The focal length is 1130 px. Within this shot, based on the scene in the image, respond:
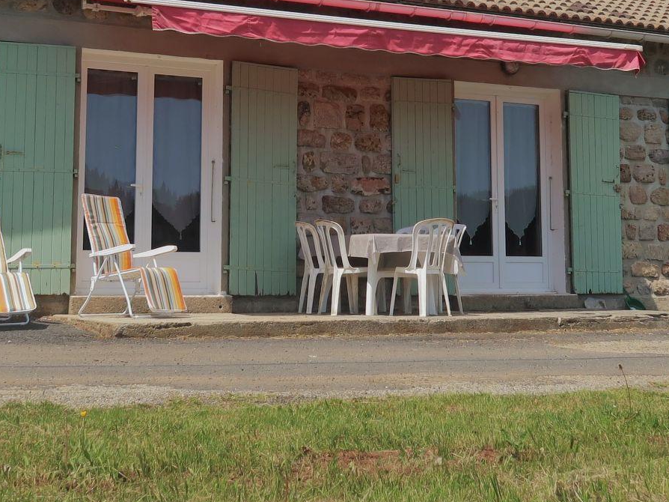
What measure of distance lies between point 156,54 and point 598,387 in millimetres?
5533

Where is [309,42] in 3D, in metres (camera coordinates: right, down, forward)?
(-0.20, -1.66, 8.88)

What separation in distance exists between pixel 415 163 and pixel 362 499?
773 cm

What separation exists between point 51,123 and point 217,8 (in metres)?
1.65

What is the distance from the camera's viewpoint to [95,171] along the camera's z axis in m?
9.52

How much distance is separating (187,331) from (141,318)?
1.29 ft

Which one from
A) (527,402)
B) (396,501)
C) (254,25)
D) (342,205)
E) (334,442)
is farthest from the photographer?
(342,205)

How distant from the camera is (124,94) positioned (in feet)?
31.7

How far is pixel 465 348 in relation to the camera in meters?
7.61

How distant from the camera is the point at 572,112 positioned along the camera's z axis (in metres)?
11.2

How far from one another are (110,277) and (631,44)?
560cm

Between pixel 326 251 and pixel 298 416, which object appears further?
pixel 326 251

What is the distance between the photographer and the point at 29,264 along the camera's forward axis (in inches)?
353

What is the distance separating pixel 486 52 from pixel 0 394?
5.86 m

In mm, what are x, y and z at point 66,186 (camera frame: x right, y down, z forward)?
(-2170, -522, 9137)

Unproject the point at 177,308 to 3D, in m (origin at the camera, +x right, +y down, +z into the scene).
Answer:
(-1.23, 0.44, 8.96)

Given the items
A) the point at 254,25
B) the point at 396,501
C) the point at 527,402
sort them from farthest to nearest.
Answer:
the point at 254,25 → the point at 527,402 → the point at 396,501

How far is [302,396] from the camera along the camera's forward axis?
5031 millimetres

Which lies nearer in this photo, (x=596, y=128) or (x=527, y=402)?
(x=527, y=402)

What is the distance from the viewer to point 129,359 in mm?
6510

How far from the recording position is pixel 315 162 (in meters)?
10.3

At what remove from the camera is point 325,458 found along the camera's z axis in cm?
363
